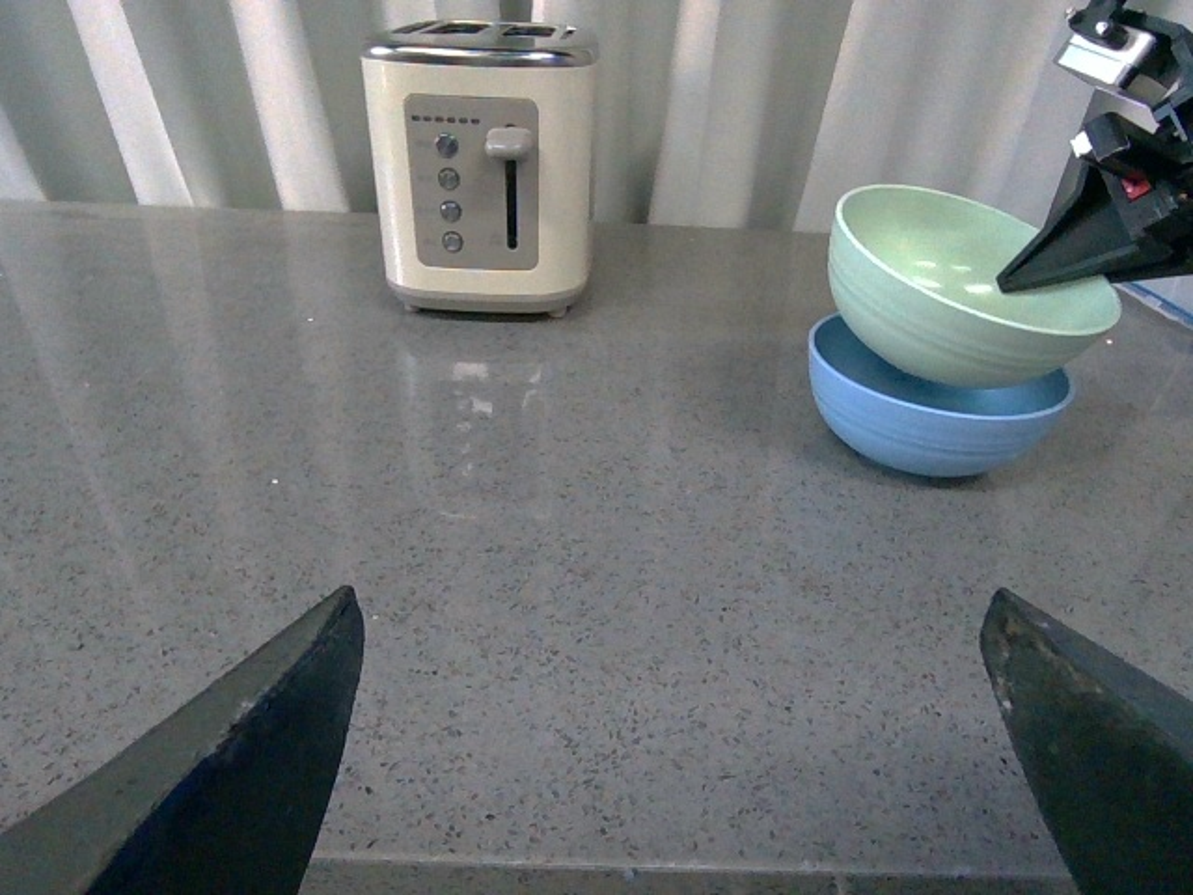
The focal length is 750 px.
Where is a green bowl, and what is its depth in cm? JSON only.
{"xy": [918, 256], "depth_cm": 42.9}
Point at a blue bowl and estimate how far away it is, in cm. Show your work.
Location: (921, 427)
Opposite edges: (812, 379), (1045, 436)
Size in the image = sqrt((1045 - 812)^2 + (436 - 379)^2) = 240 px
Physical size ≈ 11.4 cm
Distance = focal length * physical size / size in the image = 750 * 11.4 / 240 = 35.6 cm
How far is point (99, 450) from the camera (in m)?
0.391
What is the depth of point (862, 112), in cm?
72.9
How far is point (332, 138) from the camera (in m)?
0.748
